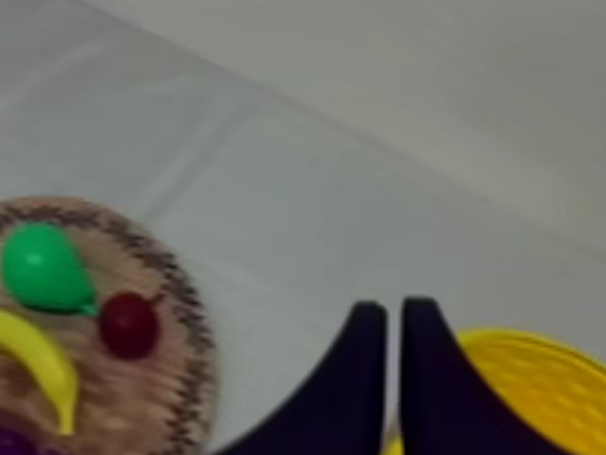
The 3D distance between the spot at pixel (536, 373) and the spot at pixel (133, 196) comes to 36.8cm.
The camera sees the spot at pixel (303, 304) at a depth of 57.0cm.
Measured from the camera, the spot at pixel (67, 313) is 54.0cm away.
The spot at pixel (303, 304) and the spot at pixel (67, 313) are 19.4cm apart.
Measured in 3D, the distance from the spot at pixel (556, 337) to the spot at pixel (383, 191) is 20.5cm.
The estimated depth of the spot at pixel (133, 196) from the camera is 61.0cm.
The distance from the camera to the spot at pixel (556, 337) is 57.2cm.
